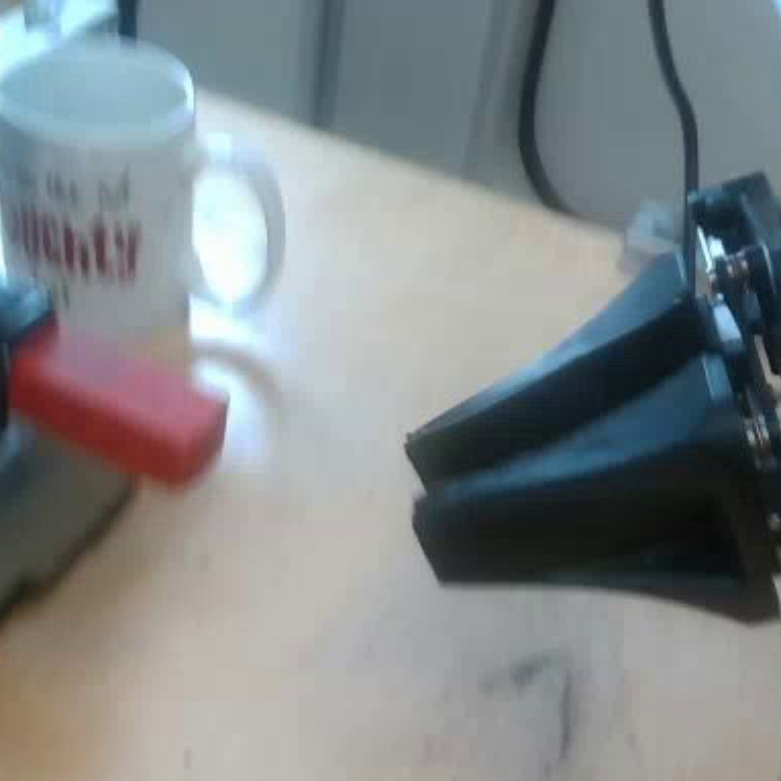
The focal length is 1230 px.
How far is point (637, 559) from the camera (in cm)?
25.3
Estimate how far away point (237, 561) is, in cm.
45.1
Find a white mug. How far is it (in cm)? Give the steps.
Pixel: (98, 151)
Opposite edges: (124, 42), (153, 330)
Span in the image = √((153 - 124)² + (330 - 42)²) = 289 px
Physical span ≈ 12.0 cm
Distance = focal length · physical span / span in the image = 1230 · 12.0 / 289 = 51.1 cm
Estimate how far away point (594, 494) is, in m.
0.244
